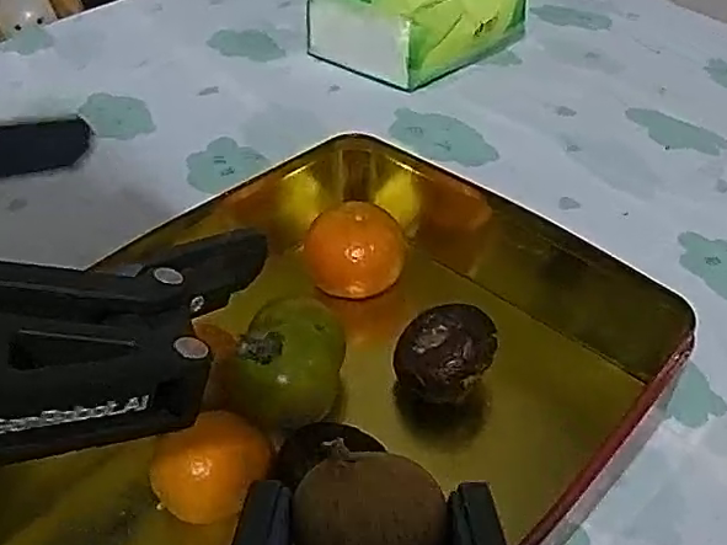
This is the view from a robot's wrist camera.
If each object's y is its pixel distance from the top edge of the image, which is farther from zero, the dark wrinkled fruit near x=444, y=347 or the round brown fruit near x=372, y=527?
The round brown fruit

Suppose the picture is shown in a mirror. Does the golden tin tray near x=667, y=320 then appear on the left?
Yes

